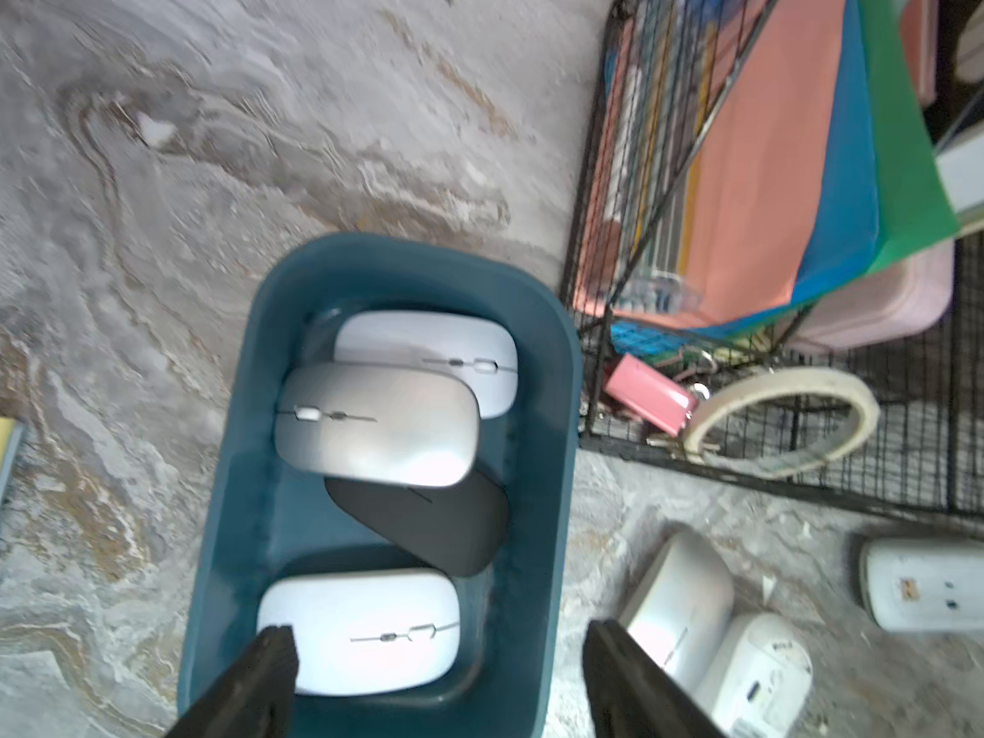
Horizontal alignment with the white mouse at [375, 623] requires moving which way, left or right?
left
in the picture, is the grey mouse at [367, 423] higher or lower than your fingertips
higher
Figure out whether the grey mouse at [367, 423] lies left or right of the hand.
left
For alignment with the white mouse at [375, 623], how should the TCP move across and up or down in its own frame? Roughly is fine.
3 centimetres left, 12 centimetres down
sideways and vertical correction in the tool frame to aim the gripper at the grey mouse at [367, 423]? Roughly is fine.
4 centimetres left, 2 centimetres down
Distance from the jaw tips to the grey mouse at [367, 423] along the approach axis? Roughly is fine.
13 centimetres
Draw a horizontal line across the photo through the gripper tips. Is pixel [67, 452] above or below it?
above
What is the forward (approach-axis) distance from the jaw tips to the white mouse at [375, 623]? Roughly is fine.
9 centimetres
